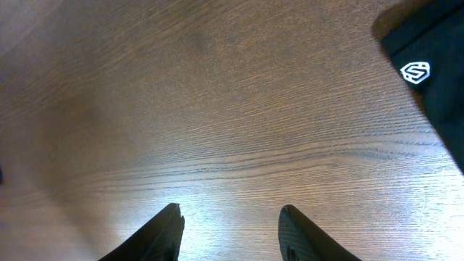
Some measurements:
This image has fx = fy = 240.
Query: Ignoring left-right and up-down, how far ahead of the fingers along the gripper's pointing direction is the small white logo?
A. 6.5 cm B. 10.0 cm C. 15.4 cm D. 23.8 cm
Result: B. 10.0 cm
Query: Gripper needs to face the small white logo. What's the shift across and up/down?
A. left by 13.4 cm / down by 4.1 cm B. right by 13.4 cm / up by 4.1 cm C. left by 13.4 cm / up by 4.1 cm D. right by 13.4 cm / down by 4.1 cm
Result: B. right by 13.4 cm / up by 4.1 cm
